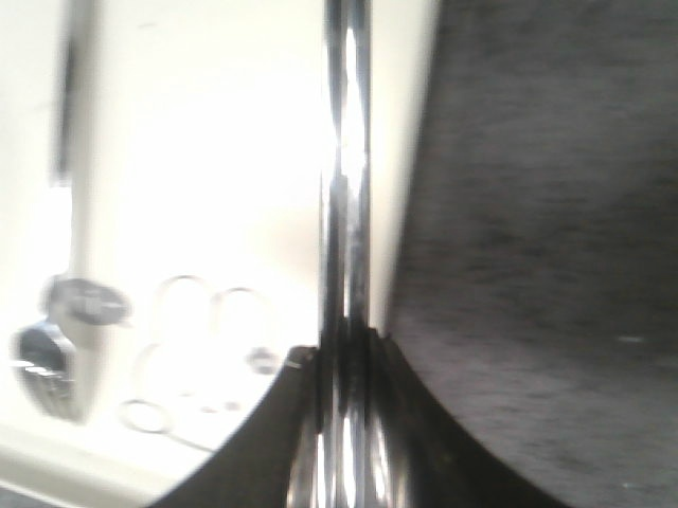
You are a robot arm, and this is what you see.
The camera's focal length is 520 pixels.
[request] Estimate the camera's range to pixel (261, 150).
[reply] 7.4 inches
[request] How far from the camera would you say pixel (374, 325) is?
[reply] 7.4 inches
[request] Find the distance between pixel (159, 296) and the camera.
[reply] 8.1 inches
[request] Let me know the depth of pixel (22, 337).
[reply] 8.1 inches
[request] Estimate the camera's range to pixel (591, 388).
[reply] 7.1 inches
